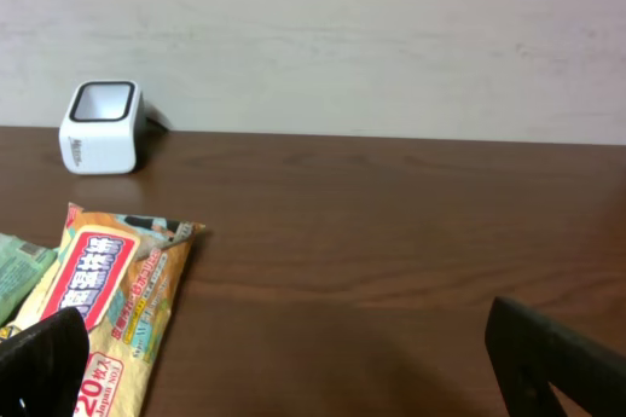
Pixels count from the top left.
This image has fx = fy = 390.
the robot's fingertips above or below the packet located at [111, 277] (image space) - below
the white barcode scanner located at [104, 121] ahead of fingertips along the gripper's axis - 39 centimetres
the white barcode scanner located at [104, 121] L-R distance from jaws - left 21 centimetres
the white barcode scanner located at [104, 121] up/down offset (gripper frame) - down 4 centimetres
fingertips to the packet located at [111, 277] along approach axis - 15 centimetres
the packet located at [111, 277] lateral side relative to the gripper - left
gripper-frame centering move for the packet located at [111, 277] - left 12 centimetres / down 9 centimetres
